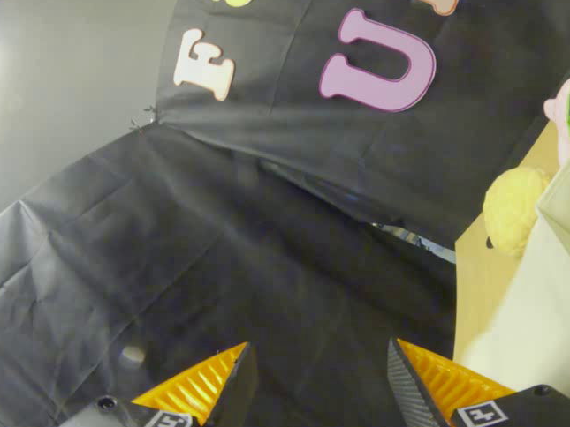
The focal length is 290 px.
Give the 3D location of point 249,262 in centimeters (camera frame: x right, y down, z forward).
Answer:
(-8.6, 13.2, 67.6)

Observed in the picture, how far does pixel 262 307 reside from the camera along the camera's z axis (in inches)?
23.41

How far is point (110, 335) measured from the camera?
0.472 m

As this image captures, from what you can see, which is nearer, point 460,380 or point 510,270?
point 460,380

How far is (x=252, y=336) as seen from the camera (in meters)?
0.539

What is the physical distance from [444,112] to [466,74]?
146 mm

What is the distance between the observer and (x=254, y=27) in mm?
727

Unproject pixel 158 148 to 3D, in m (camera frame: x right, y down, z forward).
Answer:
(-0.458, -0.270, 0.952)

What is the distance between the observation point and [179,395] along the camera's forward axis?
0.280 feet

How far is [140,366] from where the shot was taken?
1.453 ft

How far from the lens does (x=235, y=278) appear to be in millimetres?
637

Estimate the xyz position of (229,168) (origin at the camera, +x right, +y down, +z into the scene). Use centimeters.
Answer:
(-18.6, -17.3, 93.7)

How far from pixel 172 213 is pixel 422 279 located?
72.7 cm

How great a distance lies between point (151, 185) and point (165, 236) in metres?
0.228

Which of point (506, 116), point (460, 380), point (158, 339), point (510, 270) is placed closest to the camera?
point (460, 380)

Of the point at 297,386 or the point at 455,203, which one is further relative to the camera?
the point at 455,203

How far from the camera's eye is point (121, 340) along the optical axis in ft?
1.546

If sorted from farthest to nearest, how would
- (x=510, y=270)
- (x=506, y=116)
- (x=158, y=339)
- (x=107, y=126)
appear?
1. (x=107, y=126)
2. (x=506, y=116)
3. (x=158, y=339)
4. (x=510, y=270)

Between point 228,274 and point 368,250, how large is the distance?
39.5 cm

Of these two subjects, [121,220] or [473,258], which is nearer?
[473,258]

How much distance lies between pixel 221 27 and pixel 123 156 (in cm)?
60.1

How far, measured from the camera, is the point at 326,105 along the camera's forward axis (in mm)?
786

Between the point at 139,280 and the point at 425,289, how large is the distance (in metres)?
0.737
